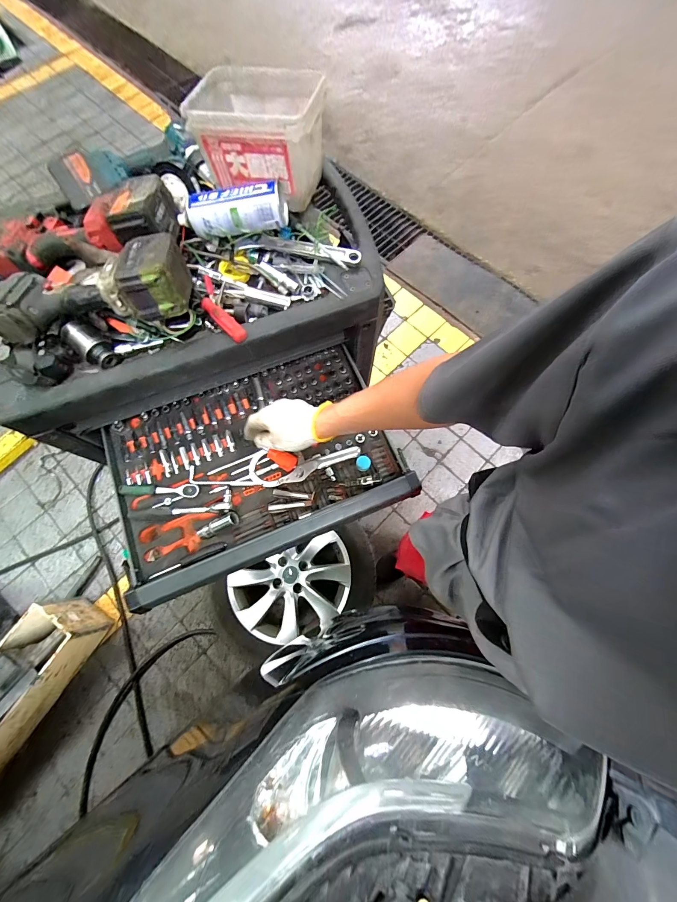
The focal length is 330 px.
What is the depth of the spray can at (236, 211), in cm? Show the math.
Edges: (187, 219), (287, 203)
Real size across the view ≈ 17.4 cm
Apparent size = sqrt((287 - 187)^2 + (219 - 203)^2) = 101 px
Distance = focal length * real size / apparent size = 330 * 17.4 / 101 = 56.9 cm
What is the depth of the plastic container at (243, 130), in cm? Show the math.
Edges: (292, 69), (292, 212)
Real size across the view ≈ 24.7 cm
Apparent size = 212 - 69 = 143 px
Distance = focal length * real size / apparent size = 330 * 24.7 / 143 = 57.0 cm
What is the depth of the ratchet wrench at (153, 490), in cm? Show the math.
Edges: (118, 490), (199, 490)
Real size across the view ≈ 15.9 cm
Apparent size = 199 - 118 = 81 px
Distance = focal length * real size / apparent size = 330 * 15.9 / 81 = 64.8 cm
